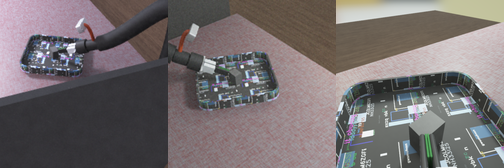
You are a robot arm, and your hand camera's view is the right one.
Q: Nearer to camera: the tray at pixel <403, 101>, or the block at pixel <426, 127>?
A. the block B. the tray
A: A
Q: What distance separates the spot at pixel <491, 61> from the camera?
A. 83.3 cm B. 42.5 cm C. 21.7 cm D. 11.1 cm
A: B
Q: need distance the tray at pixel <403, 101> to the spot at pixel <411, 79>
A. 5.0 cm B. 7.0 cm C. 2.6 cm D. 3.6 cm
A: A
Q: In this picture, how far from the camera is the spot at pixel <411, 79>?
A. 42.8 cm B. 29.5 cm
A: B
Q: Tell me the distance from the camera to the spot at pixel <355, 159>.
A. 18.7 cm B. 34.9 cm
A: A
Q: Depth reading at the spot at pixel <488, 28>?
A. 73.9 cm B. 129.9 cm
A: A
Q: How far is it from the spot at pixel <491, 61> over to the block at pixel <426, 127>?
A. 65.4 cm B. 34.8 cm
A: B
